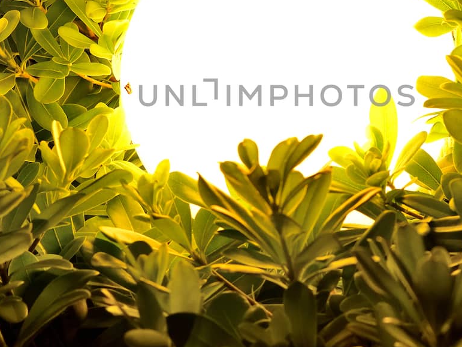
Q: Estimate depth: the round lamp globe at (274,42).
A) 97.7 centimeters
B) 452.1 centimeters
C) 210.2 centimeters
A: A)
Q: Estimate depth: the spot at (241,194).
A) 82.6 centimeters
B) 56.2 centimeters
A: A)
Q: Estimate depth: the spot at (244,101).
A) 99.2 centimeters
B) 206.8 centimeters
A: A)
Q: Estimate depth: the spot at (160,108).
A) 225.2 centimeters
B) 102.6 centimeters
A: B)
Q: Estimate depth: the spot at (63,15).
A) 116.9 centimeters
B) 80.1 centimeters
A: A)
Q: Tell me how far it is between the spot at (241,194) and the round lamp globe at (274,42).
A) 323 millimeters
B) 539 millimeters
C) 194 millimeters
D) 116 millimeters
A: C)
